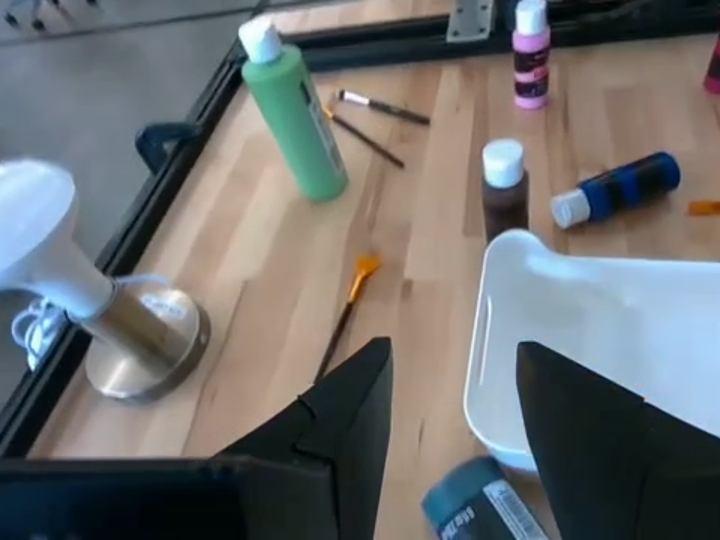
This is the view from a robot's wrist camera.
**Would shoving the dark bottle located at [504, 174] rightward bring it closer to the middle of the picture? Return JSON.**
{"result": "no"}

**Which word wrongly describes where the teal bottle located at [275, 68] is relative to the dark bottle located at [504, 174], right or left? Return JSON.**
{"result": "right"}

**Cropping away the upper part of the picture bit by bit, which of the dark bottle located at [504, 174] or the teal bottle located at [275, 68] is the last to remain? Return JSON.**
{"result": "the dark bottle"}

